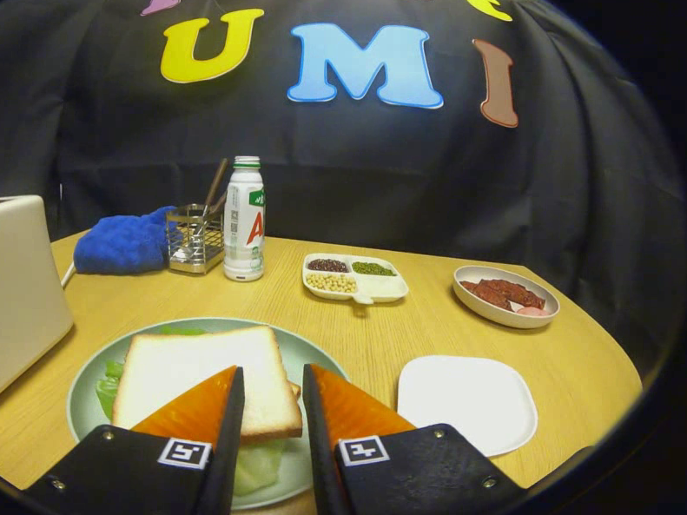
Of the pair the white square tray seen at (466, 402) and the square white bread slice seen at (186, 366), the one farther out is the white square tray.
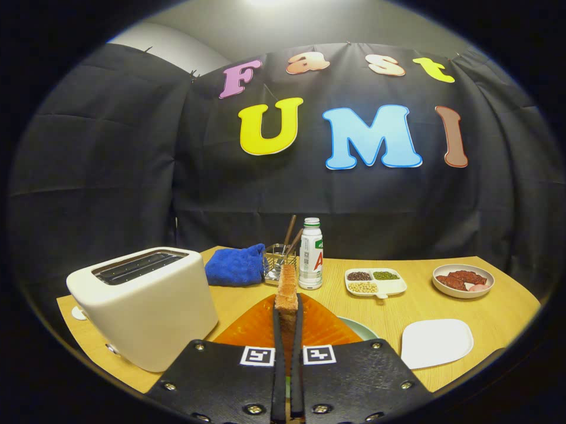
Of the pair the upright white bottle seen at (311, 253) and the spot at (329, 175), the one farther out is the spot at (329, 175).
